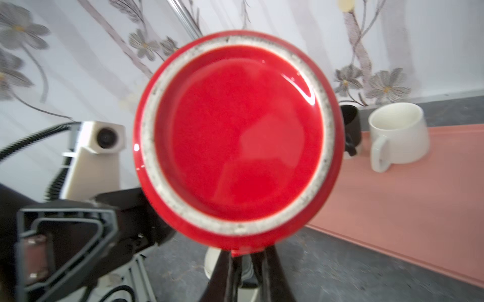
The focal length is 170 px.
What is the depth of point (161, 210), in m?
0.066
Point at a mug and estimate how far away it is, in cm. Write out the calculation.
Location: (399, 132)
Edge pixels: (389, 104), (403, 163)
Size in the image = √((403 − 389)² + (163 − 104)²) = 61 px
Actual size ≈ 11.7 cm
Depth = focal length × actual size ÷ size in the image = 170 × 11.7 ÷ 61 = 32.6 cm
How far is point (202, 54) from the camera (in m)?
0.076
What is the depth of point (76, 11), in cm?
51.0
